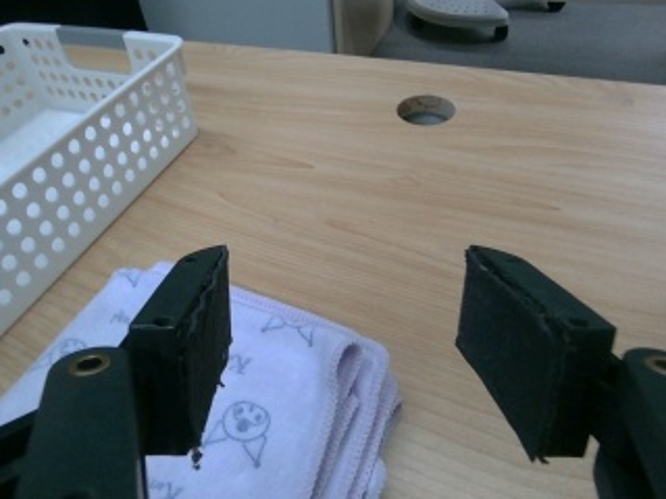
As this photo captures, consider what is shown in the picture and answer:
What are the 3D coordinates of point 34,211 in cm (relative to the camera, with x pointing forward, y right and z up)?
(25.9, -17.9, 2.3)

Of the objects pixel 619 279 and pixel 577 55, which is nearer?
pixel 619 279

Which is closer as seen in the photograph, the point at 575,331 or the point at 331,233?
the point at 575,331

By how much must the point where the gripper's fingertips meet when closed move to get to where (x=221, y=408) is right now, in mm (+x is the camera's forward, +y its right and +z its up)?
(86, -52, -65)

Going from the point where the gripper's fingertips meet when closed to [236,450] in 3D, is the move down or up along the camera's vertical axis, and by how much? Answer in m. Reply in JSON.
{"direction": "down", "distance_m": 0.078}

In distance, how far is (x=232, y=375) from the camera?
0.688 ft

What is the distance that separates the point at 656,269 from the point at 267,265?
227 millimetres

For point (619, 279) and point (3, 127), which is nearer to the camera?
point (619, 279)

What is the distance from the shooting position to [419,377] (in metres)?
0.230

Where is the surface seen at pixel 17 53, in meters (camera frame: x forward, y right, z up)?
(0.406, -0.297, 0.185)

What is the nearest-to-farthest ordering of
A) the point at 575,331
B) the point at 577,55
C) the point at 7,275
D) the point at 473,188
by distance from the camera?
the point at 575,331 < the point at 7,275 < the point at 473,188 < the point at 577,55

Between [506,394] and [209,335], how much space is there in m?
0.054

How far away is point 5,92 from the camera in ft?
1.335

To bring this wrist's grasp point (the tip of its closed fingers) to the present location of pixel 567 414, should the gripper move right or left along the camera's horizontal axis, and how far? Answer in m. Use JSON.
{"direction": "right", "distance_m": 0.033}

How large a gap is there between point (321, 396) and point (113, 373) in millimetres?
149

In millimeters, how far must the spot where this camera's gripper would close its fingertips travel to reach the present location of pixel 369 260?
173

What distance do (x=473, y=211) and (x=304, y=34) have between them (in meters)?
1.327

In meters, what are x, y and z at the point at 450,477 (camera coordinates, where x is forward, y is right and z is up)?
(0.198, 0.051, -0.099)

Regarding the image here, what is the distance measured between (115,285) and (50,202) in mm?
75

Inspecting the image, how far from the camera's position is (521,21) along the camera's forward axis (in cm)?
178.9

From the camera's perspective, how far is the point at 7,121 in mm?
415

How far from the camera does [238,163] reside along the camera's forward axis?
364 mm

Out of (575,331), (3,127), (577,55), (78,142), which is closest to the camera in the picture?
(575,331)

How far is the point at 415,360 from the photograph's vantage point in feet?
0.777

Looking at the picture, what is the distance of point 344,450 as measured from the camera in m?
0.188

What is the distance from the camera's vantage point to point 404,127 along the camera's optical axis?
380 millimetres
